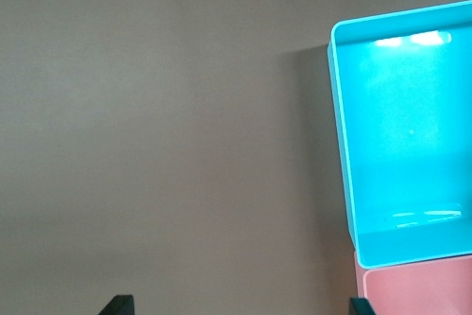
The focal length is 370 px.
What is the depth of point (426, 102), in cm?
53.8
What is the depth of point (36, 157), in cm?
55.5
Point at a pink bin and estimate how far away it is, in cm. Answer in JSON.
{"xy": [467, 307], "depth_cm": 58.6}
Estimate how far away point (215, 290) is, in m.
0.595
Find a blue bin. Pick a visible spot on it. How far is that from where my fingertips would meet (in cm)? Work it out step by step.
Where the fingertips would meet: at (245, 306), depth ≈ 16.4 cm
Blue bin: at (433, 81), depth ≈ 53.2 cm
Forward = object depth - fingertip depth = 53.2 - 16.4 = 36.8 cm
Right of the fingertips ≈ 25.1 cm
Down from the fingertips ≈ -19.3 cm
Total distance = √(forward² + right² + down²) = √(36.8² + 25.1² + (-19.3)²) = 48.5 cm
